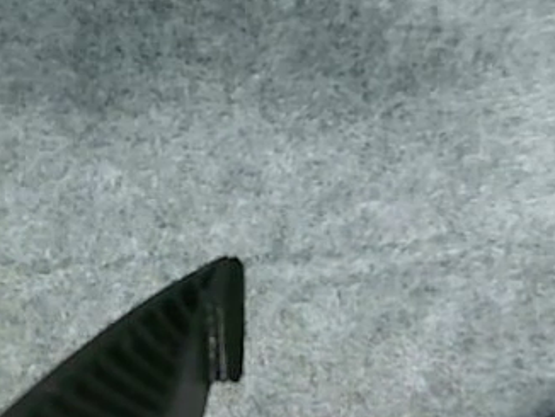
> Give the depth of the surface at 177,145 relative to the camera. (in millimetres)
162 mm
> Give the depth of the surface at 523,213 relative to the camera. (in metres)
0.170 m
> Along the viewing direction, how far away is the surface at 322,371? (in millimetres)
182 mm
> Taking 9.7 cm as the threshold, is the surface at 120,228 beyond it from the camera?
yes
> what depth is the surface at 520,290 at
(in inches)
7.0 in
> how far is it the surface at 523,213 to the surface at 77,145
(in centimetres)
9.8 cm
